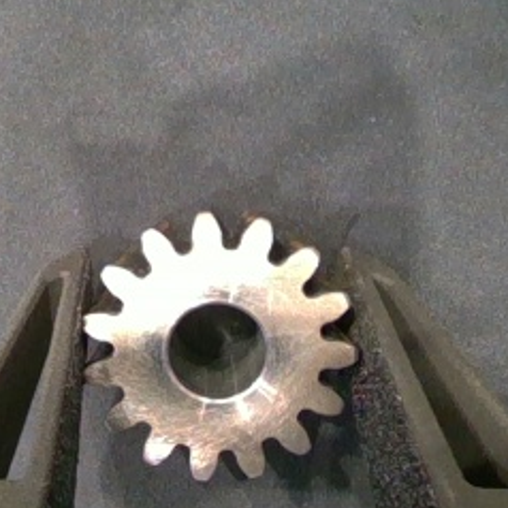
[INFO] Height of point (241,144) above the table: 0.0 cm.
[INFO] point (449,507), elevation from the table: 6.0 cm.
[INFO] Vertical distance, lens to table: 13.2 cm.
